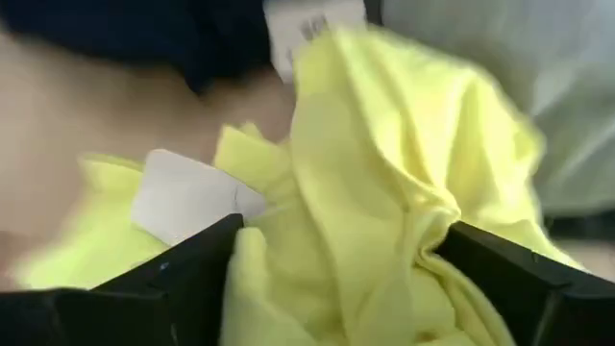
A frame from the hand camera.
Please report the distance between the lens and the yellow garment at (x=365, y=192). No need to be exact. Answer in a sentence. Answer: Along the camera's viewing axis, the yellow garment at (x=365, y=192) is 10 cm out.
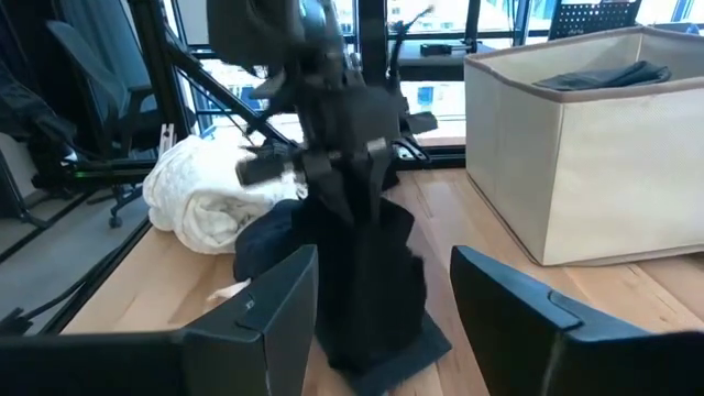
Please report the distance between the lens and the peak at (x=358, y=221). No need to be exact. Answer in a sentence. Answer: Along the camera's viewing axis, the peak at (x=358, y=221) is 31 cm out.
